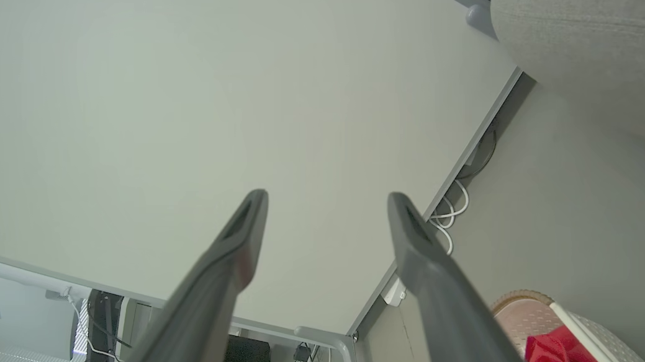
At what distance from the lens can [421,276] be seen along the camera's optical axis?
3.03 inches

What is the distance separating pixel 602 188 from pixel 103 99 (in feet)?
3.031

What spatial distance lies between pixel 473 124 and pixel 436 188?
173 millimetres

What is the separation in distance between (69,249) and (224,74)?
1.995 feet

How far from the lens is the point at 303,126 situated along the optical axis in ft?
2.172

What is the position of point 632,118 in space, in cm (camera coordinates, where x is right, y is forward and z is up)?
(28.1, 25.7, 5.7)

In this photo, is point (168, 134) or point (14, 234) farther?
point (14, 234)

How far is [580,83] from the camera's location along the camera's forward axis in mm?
272

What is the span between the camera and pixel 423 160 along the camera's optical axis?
2.352ft

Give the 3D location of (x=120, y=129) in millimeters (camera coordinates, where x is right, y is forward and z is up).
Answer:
(-425, 641, 108)

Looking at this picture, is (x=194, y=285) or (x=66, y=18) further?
(x=66, y=18)

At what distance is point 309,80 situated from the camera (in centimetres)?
62.2

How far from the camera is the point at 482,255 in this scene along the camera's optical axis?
25.96 inches

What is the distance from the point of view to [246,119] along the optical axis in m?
0.648

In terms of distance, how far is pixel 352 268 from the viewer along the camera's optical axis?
84.9 centimetres

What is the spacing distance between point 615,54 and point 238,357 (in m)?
2.292

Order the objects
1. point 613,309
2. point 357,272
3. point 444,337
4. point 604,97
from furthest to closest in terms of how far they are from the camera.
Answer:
1. point 357,272
2. point 613,309
3. point 604,97
4. point 444,337

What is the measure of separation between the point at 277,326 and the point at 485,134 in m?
0.815

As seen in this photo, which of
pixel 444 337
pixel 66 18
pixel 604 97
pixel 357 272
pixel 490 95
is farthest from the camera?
pixel 357 272

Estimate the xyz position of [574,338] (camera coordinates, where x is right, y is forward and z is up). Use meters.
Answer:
(0.286, 0.323, -0.179)

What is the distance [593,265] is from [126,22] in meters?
0.893

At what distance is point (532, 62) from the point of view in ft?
1.059

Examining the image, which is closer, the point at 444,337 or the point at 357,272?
the point at 444,337
